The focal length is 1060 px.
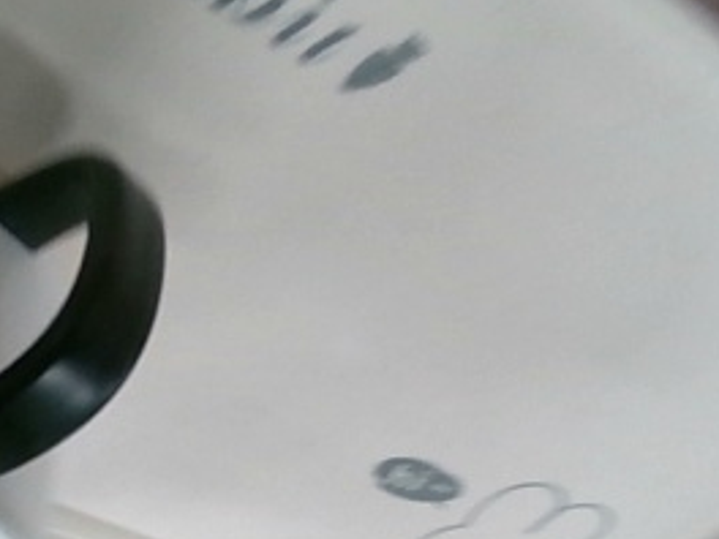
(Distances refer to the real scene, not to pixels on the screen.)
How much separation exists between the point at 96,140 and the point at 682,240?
5.17 inches

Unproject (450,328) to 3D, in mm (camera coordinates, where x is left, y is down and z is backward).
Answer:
(-21, 14, -255)

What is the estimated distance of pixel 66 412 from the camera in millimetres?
153

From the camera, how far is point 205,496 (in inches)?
11.27

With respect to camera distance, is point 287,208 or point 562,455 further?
point 562,455

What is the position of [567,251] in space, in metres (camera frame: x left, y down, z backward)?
(-0.046, -0.004, -0.244)

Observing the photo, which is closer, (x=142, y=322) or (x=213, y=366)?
(x=142, y=322)

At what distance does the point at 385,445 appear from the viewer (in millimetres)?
280

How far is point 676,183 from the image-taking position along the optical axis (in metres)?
0.234

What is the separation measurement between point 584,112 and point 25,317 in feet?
0.387

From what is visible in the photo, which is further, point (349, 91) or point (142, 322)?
point (349, 91)

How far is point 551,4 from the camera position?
20.3cm

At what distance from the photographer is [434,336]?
0.838 ft

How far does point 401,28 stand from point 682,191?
7.6 cm

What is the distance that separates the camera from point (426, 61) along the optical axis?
0.207 meters

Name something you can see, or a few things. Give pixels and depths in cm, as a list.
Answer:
- black loop handle (102, 317): 15.3 cm

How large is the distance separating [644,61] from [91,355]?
0.125m

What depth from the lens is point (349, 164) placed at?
22.1cm
